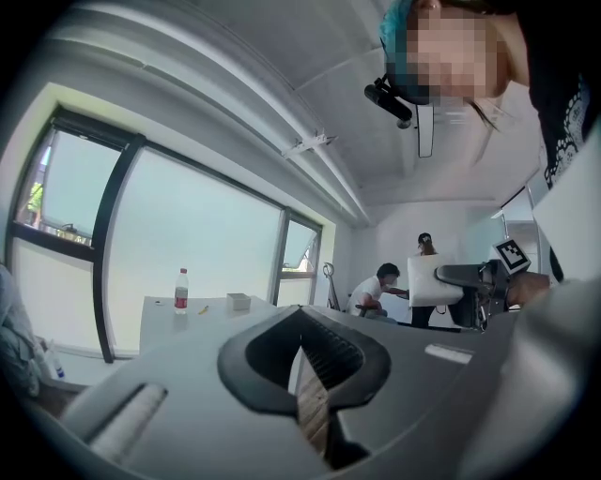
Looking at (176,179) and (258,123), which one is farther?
(176,179)

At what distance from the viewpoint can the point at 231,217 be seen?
1.34m

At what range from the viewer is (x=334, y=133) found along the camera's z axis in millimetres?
2102

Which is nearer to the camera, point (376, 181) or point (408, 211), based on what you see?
point (408, 211)

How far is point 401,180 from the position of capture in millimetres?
2699

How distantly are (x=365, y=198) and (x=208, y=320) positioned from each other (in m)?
3.51

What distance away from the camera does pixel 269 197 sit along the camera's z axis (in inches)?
62.90

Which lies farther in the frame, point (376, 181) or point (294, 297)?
point (376, 181)

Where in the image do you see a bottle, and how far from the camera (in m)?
(181, 291), 0.536 m

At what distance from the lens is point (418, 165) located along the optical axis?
2.44m

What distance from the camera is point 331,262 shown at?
88.79 inches

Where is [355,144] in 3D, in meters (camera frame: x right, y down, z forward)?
(1.006, -1.728, 2.270)

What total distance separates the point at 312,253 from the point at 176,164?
2.24m

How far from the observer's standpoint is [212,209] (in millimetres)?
1184

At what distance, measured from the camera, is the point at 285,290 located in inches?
75.78

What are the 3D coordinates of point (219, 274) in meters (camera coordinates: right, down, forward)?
(-0.786, 0.353, 1.231)

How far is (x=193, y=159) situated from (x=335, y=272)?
95.04 inches

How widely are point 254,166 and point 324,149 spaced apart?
60.9 cm
